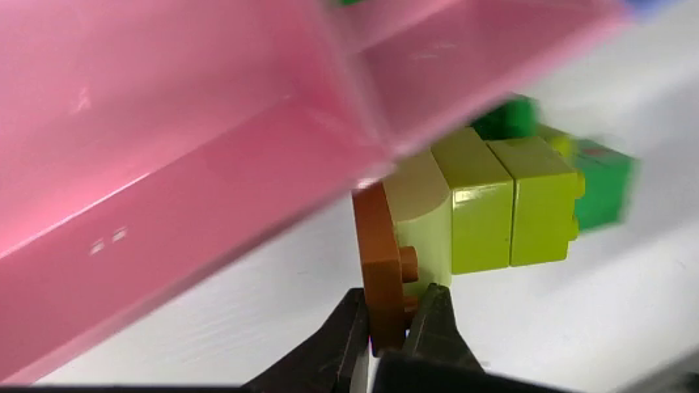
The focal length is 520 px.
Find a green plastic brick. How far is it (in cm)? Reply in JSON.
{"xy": [605, 168], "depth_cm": 21.0}
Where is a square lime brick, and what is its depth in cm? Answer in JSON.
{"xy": [481, 182], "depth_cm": 15.1}
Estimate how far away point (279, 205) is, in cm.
12.3
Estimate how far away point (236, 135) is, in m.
0.171
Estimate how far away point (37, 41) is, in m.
0.143
